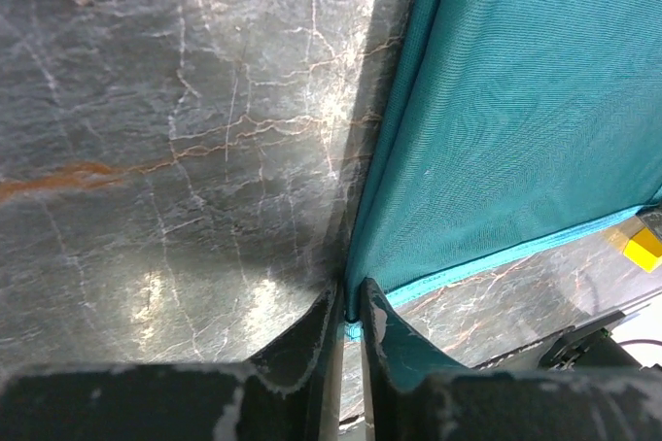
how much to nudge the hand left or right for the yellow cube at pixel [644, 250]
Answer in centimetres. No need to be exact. That's 24cm right.
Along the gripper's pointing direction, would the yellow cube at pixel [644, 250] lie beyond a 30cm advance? No.
